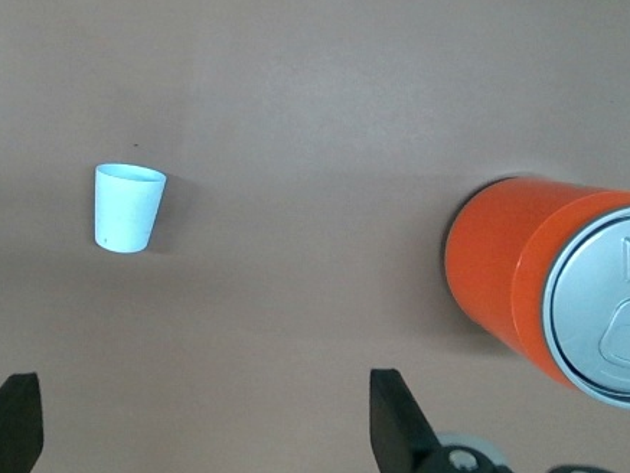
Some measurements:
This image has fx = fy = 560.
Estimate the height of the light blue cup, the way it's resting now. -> It stands 6.8 cm high.
